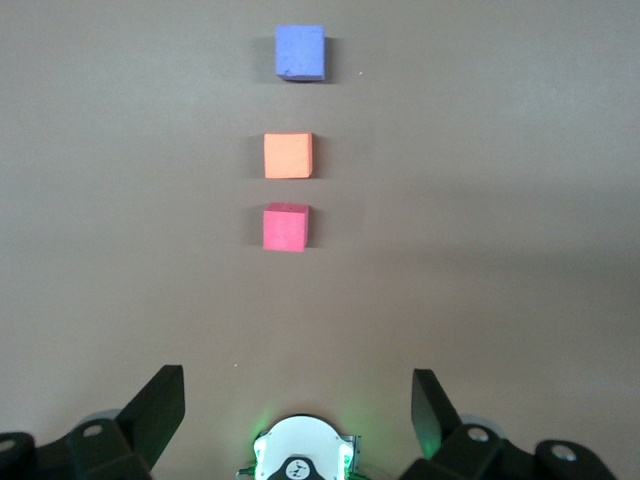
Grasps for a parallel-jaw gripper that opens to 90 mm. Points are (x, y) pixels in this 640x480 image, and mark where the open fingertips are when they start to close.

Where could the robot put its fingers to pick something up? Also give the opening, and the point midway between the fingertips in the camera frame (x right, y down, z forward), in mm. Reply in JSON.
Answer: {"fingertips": [[261, 224], [312, 227]], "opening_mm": 78, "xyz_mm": [-55, -28, 591]}

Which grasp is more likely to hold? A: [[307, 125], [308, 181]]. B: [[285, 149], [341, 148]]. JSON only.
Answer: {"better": "A", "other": "finger_hits_object"}

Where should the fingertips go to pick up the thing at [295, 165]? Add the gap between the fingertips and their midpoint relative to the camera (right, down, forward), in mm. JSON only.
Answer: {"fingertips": [[262, 154], [317, 154]], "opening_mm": 80, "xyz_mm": [-48, -129, 557]}

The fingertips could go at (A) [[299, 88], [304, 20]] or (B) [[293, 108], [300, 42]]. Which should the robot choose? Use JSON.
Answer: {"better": "A", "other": "finger_hits_object"}

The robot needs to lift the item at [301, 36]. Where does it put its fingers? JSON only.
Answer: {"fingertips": [[272, 55], [331, 55]]}

